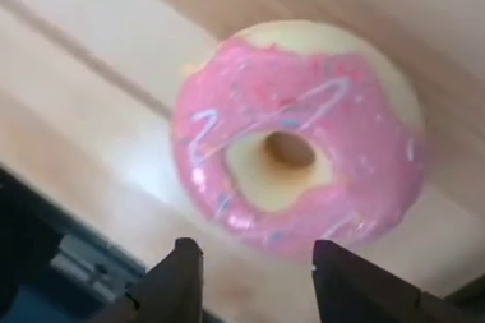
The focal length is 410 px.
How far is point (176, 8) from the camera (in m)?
0.151
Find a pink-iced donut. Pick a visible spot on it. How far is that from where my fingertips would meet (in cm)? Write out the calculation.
Where the fingertips would meet: pixel (258, 254), depth ≈ 10.9 cm
Pink-iced donut: pixel (298, 123), depth ≈ 11.8 cm
Forward = object depth − fingertip depth = 11.8 − 10.9 = 0.9 cm
Right of the fingertips ≈ 1.2 cm
Down from the fingertips ≈ -3.6 cm
Straight-line distance = √(forward² + right² + down²) = √(0.9² + 1.2² + (-3.6)²) = 3.9 cm
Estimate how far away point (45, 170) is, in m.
0.236
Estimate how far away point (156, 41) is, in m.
0.162
